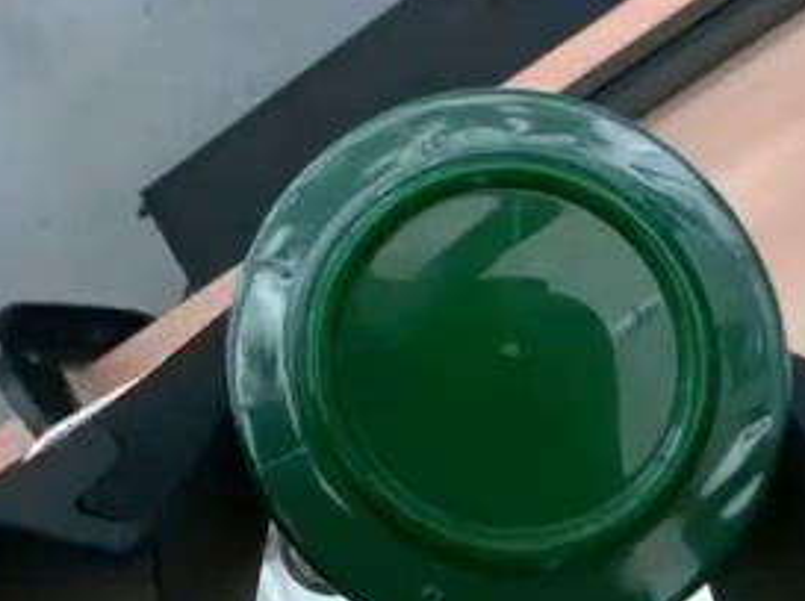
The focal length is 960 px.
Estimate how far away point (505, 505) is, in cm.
6.9
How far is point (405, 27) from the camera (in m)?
0.742
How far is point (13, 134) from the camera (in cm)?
141.2
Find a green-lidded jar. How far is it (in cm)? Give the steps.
Pixel: (511, 357)
Opposite edges: (248, 458), (768, 285)
Apparent span = √((768 - 248)² + (458 - 285)²) = 548 px
Real span ≈ 4.2 cm
Depth = focal length · real span / apparent span = 960 · 4.2 / 548 = 7.4 cm
